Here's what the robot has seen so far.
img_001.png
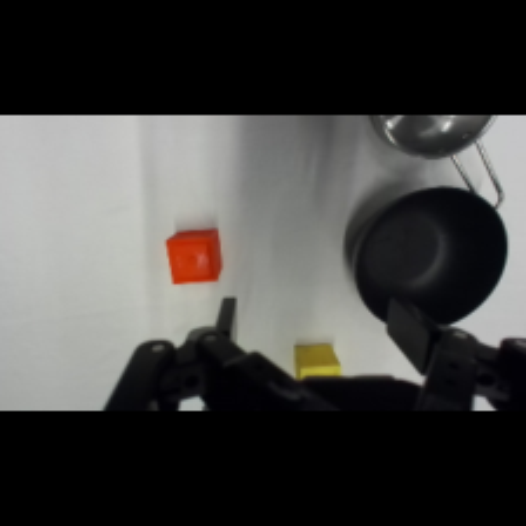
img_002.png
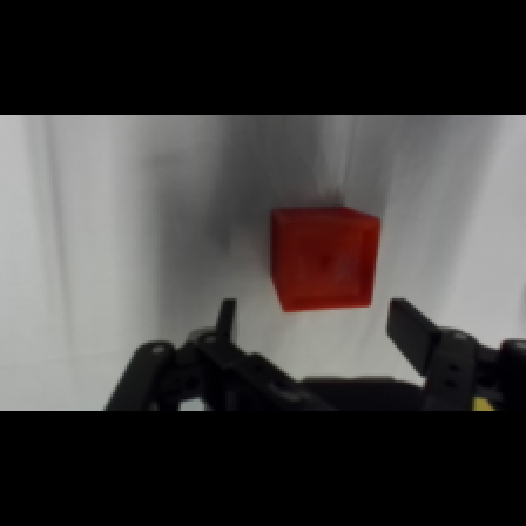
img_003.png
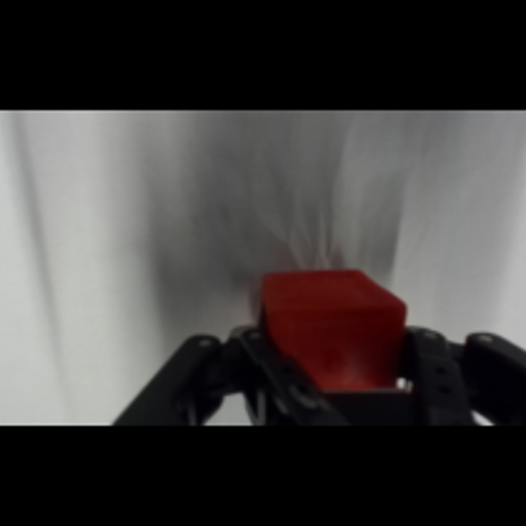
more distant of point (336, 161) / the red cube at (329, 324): point (336, 161)
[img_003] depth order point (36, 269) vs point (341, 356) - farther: point (36, 269)
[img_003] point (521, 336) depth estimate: 21 cm
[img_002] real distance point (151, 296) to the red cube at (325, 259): 13 cm
